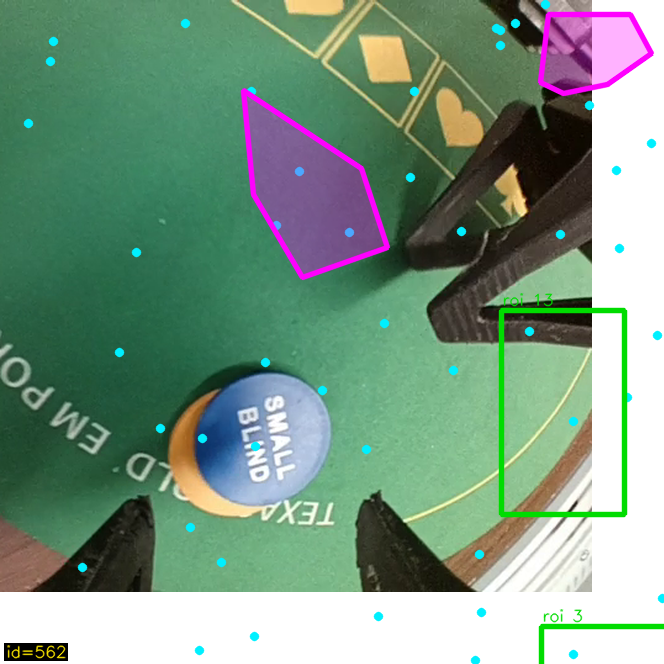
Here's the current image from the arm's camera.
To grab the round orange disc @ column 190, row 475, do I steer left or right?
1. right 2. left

2.

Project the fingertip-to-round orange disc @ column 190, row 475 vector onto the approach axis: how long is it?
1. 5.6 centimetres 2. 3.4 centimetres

2.

